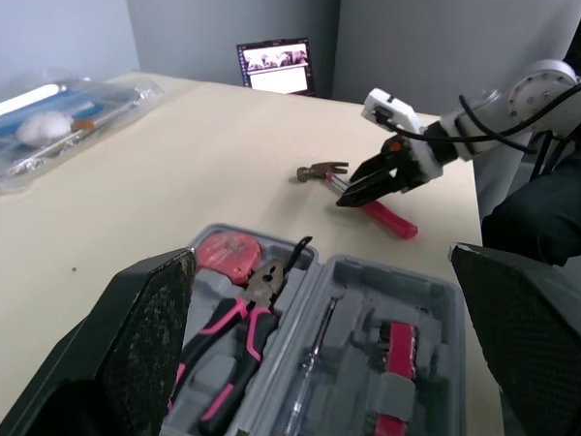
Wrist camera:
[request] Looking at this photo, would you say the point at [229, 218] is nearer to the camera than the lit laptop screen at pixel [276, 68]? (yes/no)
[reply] yes
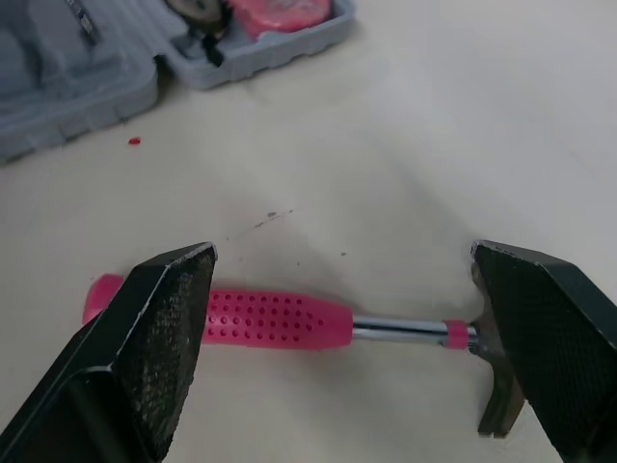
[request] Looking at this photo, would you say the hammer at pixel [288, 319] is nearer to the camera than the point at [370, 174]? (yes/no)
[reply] yes
